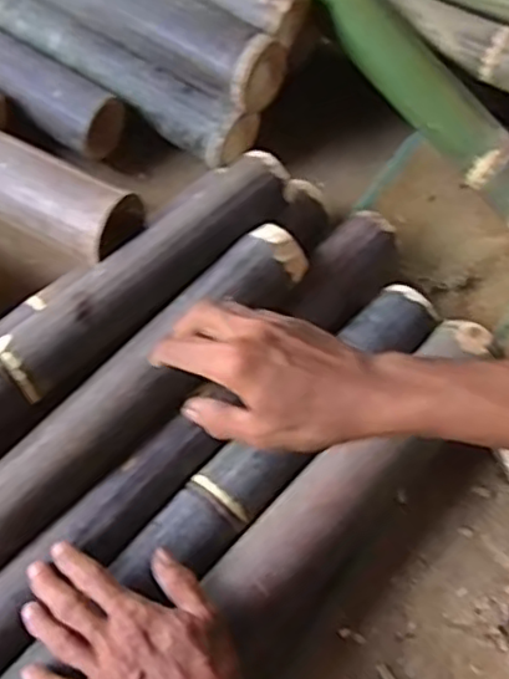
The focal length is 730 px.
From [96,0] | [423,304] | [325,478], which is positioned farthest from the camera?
[96,0]

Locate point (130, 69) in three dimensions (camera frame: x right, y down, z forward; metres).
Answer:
(-0.134, -0.290, 0.796)

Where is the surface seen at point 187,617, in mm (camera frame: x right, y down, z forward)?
(-48, 200, 517)

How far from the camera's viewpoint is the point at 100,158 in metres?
0.81

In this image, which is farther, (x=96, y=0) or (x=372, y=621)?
(x=96, y=0)

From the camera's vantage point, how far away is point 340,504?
23.10 inches

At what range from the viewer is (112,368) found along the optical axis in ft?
2.06

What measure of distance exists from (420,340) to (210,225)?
219 millimetres

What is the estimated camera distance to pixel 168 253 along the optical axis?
630 millimetres

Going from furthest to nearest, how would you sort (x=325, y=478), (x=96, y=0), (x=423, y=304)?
1. (x=96, y=0)
2. (x=423, y=304)
3. (x=325, y=478)

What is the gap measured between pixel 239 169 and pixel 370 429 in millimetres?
315

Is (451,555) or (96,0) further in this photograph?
(96,0)

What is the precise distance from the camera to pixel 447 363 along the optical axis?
44.7 cm

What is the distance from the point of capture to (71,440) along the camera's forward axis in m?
0.59

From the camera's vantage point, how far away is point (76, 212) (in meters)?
0.65

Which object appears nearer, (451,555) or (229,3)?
(451,555)

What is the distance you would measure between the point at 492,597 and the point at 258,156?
0.44 metres

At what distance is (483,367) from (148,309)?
0.995ft

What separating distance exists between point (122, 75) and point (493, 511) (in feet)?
1.92

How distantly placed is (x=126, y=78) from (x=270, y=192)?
24.9cm

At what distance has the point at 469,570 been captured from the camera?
637 millimetres

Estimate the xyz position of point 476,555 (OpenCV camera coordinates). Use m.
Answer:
(0.194, 0.190, 0.642)

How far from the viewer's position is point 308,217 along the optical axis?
725mm
